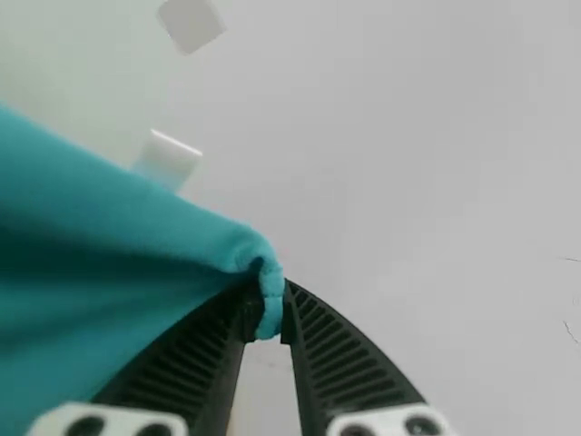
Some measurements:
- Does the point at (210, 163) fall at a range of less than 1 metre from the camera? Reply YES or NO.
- YES.
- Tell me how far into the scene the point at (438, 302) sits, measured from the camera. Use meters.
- 0.498 metres.
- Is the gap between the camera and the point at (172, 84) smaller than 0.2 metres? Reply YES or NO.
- NO.
